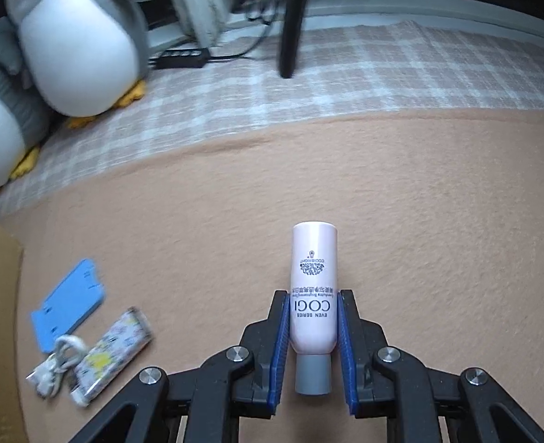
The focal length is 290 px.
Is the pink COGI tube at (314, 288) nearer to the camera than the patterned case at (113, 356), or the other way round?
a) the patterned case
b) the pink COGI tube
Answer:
b) the pink COGI tube
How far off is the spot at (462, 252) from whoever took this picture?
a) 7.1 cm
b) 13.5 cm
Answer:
b) 13.5 cm
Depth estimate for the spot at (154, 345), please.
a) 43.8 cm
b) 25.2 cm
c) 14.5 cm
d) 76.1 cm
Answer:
c) 14.5 cm
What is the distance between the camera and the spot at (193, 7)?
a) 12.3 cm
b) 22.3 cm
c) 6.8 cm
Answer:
b) 22.3 cm
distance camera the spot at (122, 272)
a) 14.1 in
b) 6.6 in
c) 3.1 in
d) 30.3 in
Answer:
b) 6.6 in
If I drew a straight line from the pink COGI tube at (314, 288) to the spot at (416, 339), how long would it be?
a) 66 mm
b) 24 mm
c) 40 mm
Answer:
a) 66 mm
